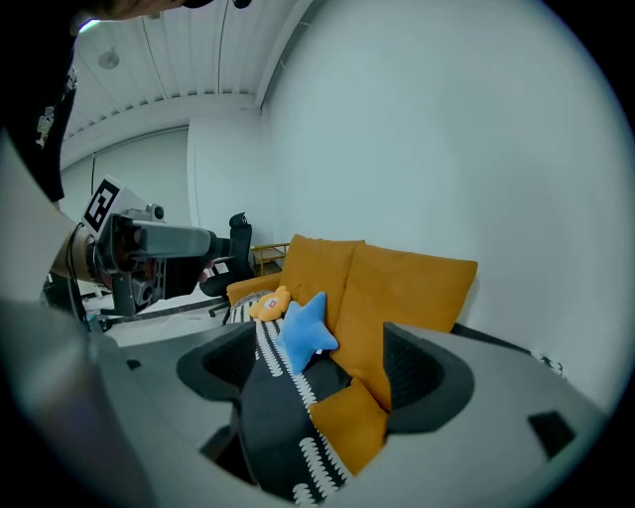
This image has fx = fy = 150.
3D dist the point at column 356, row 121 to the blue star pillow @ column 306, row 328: 90 cm
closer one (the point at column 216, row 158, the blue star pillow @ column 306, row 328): the blue star pillow @ column 306, row 328
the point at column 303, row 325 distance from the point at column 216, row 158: 212 cm
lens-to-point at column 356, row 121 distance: 53 cm
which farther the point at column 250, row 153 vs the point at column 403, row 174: the point at column 250, row 153
